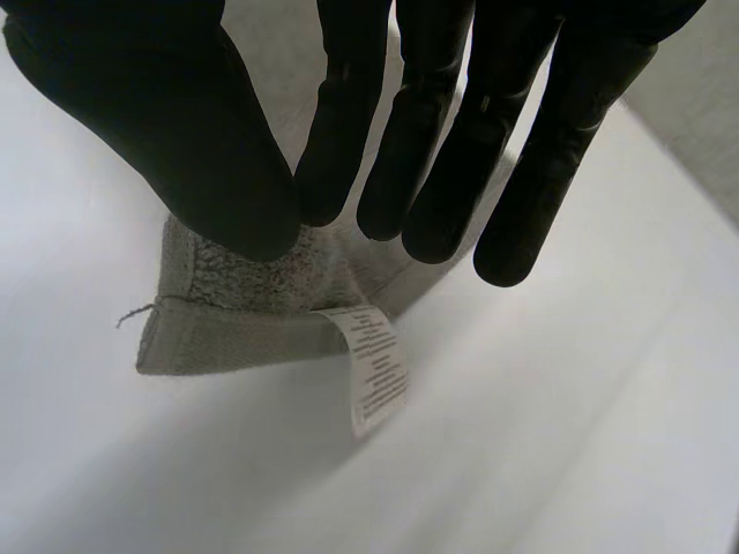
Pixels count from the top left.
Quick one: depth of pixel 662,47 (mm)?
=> 561 mm
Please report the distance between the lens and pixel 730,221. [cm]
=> 58.2 cm
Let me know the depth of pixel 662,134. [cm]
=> 59.7 cm
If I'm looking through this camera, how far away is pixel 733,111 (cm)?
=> 53.8 cm
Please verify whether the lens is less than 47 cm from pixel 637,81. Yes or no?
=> no
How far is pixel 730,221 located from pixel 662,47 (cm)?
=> 23.7 cm
